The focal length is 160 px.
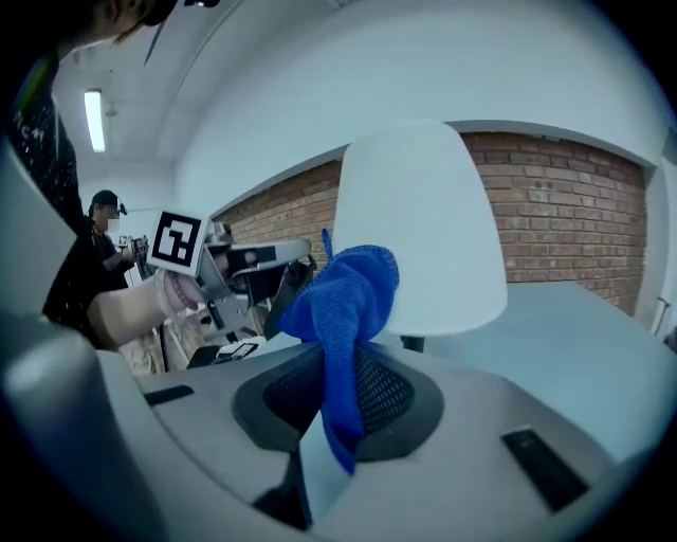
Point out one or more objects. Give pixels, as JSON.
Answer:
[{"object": "cloth", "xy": [343, 303]}, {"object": "lamp shade", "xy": [414, 221]}]

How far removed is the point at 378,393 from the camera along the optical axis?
0.253 feet

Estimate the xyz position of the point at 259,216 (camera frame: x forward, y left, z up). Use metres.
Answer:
(1.207, 0.672, 0.401)

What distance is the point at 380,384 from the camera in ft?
0.250

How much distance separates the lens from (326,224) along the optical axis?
3.072ft

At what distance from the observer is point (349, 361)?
0.313 ft

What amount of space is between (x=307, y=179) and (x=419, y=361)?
106.7cm

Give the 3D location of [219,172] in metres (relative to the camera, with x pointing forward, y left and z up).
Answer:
(1.174, 1.155, 0.883)

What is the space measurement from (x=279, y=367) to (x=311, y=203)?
3.261 feet

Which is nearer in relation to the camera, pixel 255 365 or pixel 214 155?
pixel 255 365

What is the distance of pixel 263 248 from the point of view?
0.179 meters

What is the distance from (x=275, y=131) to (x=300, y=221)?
0.614 metres

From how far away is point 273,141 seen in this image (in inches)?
31.98

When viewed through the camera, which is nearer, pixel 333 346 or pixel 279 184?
pixel 333 346

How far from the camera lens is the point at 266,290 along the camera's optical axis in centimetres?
19.9

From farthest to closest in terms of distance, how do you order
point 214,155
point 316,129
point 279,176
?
point 214,155 → point 279,176 → point 316,129

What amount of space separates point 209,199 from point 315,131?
4.686ft

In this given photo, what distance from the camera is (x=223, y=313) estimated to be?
161mm
